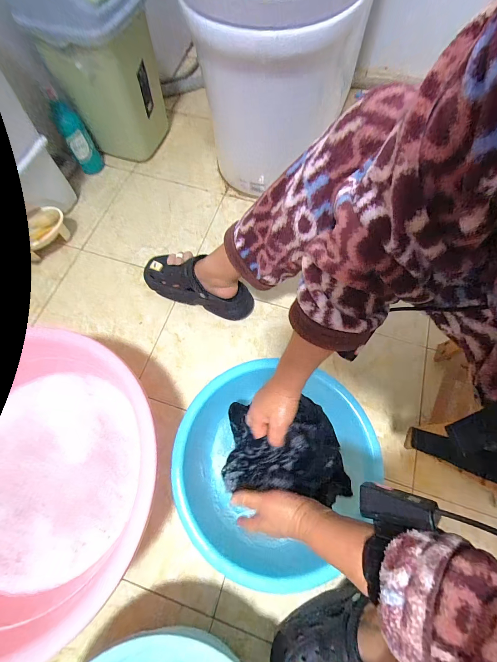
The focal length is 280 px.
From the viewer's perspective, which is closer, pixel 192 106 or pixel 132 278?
pixel 132 278

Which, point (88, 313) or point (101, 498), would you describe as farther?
point (88, 313)

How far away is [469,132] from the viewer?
0.166m

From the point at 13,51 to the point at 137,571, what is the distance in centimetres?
119.9

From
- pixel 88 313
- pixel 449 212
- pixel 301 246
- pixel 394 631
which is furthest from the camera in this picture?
pixel 88 313

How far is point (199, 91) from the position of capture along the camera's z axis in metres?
1.112

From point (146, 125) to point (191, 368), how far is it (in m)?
0.776

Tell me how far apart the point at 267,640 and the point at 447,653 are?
42.4 centimetres

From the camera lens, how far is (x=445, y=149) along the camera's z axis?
18.4 cm

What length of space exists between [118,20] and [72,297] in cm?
72.9

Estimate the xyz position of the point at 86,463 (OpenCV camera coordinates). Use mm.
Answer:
(-307, 252, 531)

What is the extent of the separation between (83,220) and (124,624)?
96.1 centimetres

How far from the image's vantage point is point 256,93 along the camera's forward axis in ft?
1.868

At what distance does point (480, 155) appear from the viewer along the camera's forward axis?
0.161 meters

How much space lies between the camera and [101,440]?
54.8 centimetres

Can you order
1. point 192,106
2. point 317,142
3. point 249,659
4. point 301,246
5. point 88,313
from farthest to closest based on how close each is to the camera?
1. point 192,106
2. point 88,313
3. point 249,659
4. point 301,246
5. point 317,142

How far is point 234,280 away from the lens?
63.1 cm

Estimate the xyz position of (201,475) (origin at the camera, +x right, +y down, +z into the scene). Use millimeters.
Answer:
(-87, 270, 521)

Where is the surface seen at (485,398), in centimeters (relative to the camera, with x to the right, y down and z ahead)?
(25.1, 7.2, 29.7)

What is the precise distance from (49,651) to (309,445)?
404mm

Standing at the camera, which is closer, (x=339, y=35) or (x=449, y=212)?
(x=449, y=212)

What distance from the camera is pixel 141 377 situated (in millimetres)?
644

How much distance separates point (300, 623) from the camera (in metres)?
0.456
